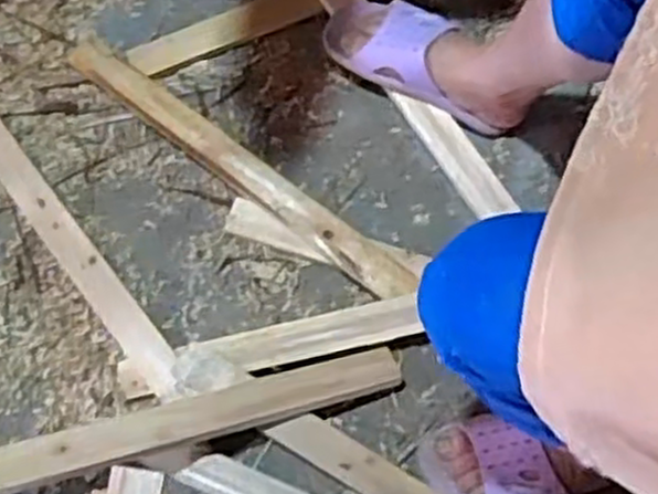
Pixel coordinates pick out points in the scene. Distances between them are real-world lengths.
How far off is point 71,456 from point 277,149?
0.41 m

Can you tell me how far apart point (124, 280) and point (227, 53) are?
293mm

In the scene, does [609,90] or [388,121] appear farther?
[388,121]

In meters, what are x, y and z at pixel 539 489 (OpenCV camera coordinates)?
(0.196, 0.226, 0.815)

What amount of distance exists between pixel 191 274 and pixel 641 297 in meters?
0.56

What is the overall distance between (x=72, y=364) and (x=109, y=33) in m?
0.40

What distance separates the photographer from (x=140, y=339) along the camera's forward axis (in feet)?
2.84

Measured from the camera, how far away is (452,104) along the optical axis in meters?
0.94

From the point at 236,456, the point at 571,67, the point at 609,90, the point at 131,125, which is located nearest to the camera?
the point at 609,90

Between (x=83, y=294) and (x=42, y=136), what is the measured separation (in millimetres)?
206

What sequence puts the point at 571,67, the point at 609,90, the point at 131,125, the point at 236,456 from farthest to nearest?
the point at 131,125
the point at 236,456
the point at 571,67
the point at 609,90

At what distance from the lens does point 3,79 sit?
970 millimetres

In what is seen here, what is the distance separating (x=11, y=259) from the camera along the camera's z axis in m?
0.92

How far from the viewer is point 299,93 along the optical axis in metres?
0.98

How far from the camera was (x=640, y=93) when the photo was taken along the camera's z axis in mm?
514

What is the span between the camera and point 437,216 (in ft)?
3.07

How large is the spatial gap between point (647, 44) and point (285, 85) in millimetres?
529

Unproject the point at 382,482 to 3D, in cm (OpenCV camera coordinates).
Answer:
(5.0, 22.4, 82.1)

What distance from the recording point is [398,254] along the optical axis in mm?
906

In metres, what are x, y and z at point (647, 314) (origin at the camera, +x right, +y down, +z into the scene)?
(0.163, 0.034, 0.449)

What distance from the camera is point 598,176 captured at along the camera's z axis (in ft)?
1.65

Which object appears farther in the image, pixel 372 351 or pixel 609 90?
pixel 372 351

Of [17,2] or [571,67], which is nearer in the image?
[571,67]
